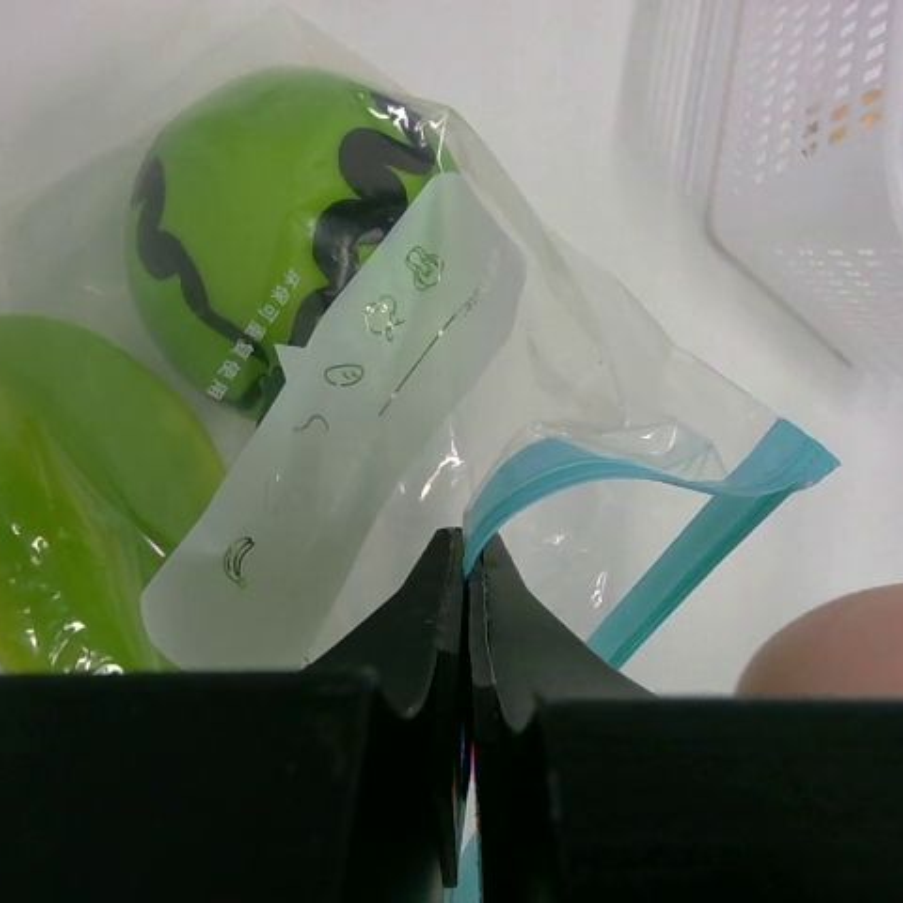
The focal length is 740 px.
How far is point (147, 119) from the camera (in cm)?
19.4
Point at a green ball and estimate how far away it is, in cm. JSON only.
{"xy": [277, 179], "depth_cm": 13.9}
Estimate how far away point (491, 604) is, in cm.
10.1
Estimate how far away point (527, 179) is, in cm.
28.7
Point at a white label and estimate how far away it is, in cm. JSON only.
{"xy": [245, 593], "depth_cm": 15.6}
